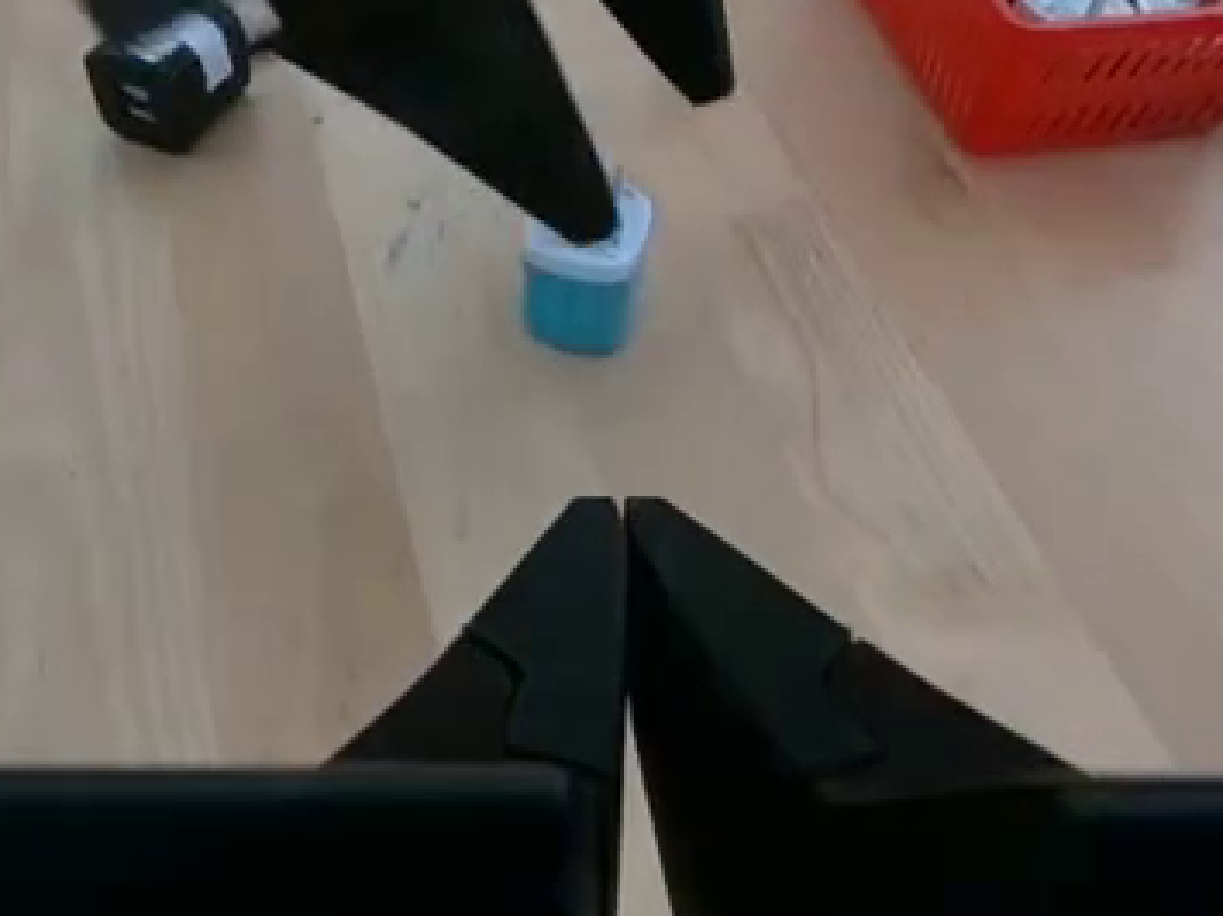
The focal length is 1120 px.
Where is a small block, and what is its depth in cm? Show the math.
Location: (583, 287)
Edges: (523, 250), (638, 276)
Apparent span = sqrt((638 - 523)^2 + (276 - 250)^2) = 118 px
Real span ≈ 2.9 cm
Distance from the camera = focal length * real span / apparent span = 1120 * 2.9 / 118 = 27.5 cm
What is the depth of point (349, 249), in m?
0.317
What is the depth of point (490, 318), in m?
0.300
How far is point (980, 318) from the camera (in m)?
0.303
